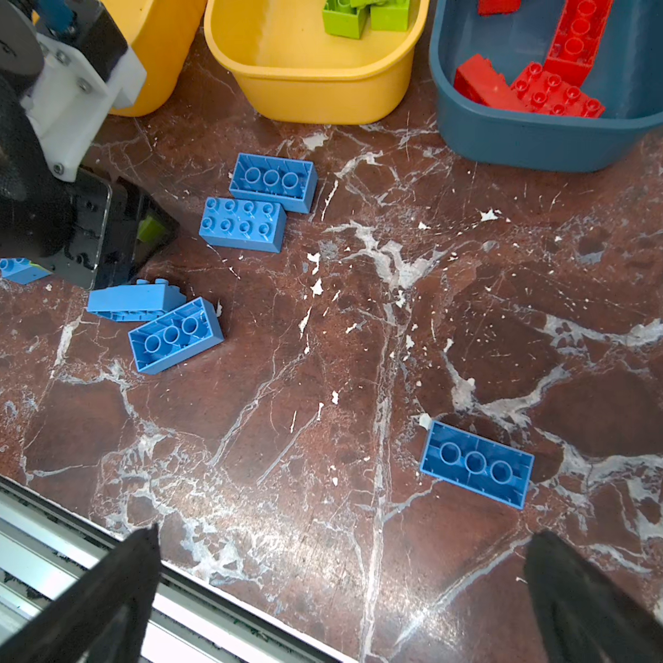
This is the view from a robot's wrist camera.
is the lime green lego at (353, 21) too far away for the fingertips if they can only reach 7 inches? Yes or no?
Answer: Yes
Tell me which is closer to the gripper's fingertips, the teal container at (655, 65) or the blue lego at (463, 459).
Answer: The blue lego
Is the studs-up brick at (238, 224) to the left or right of the blue lego at (463, 459) in the image?
Answer: Left
To reach the studs-up brick at (238, 224) in this image, which way should the teal container at (655, 65) go vertically?
Answer: Down
Can you tell me whether moving the gripper 6 inches forward would bring its fingertips beyond the studs-up brick at (238, 224)? Yes or no?
Answer: No
